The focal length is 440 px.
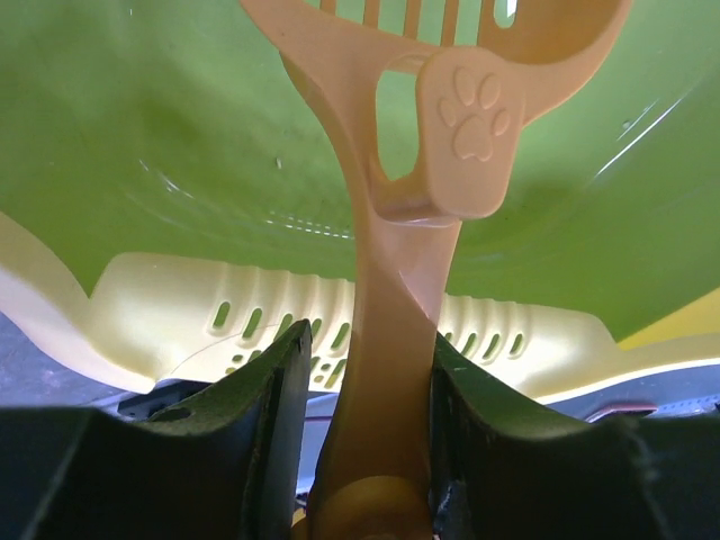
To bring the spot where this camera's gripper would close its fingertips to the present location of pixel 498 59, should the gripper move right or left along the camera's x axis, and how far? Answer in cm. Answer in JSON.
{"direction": "right", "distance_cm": 2.7}

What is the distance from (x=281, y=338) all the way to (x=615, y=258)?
18.6 cm

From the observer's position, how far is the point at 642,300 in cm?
20.9

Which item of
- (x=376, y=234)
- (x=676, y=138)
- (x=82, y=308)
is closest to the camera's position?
(x=376, y=234)

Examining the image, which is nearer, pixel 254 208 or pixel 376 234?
pixel 376 234

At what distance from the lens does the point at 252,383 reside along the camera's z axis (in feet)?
0.30

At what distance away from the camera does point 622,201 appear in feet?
0.75

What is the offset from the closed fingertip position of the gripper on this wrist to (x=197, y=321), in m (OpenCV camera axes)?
(-0.058, -0.002, 0.007)

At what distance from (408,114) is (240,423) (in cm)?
16.1

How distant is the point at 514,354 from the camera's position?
0.21m

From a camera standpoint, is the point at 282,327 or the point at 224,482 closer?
the point at 224,482

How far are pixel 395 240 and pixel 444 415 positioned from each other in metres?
0.04

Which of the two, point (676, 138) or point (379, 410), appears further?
point (676, 138)

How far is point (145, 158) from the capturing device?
0.615 ft

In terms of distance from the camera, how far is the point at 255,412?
0.07m

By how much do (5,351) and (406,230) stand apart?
28.6cm

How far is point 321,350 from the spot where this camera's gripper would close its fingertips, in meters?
0.04

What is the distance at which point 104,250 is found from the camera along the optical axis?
136 millimetres

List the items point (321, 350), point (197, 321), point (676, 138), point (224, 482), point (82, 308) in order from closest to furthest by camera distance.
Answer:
point (224, 482) → point (82, 308) → point (197, 321) → point (321, 350) → point (676, 138)

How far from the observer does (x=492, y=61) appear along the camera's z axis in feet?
0.27

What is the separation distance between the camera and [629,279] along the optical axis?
218 mm

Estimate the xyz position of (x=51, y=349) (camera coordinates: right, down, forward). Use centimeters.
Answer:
(-9.4, 2.3, 13.0)

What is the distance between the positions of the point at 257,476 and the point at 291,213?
176 millimetres

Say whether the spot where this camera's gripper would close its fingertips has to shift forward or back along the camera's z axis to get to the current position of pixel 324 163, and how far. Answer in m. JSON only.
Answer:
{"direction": "forward", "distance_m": 0.062}

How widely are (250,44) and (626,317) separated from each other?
0.20 m

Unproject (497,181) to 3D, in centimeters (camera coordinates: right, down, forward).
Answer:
(2.6, -1.7, 8.6)

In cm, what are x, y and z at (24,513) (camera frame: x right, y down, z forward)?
(-2.3, 1.6, 3.0)
